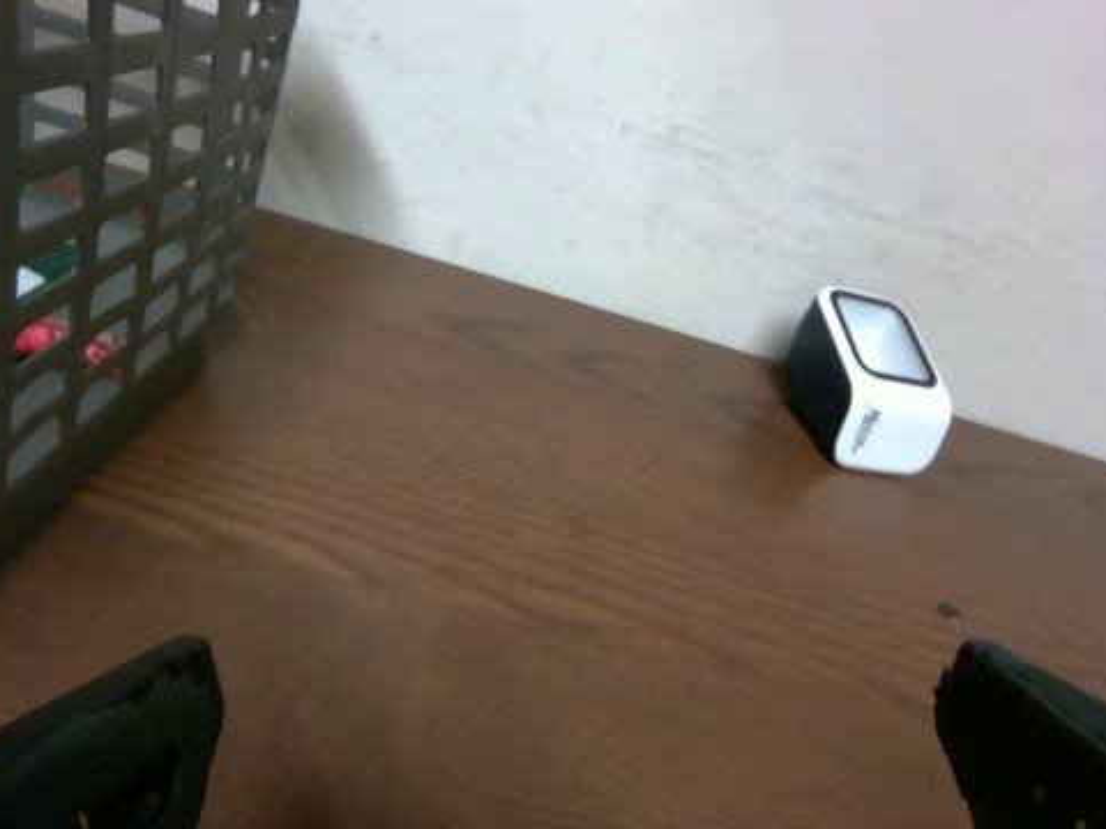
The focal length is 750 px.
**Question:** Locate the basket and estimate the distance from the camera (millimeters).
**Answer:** (65,277), 228 millimeters

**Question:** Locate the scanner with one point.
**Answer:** (874,381)

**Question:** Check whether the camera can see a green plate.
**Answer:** no

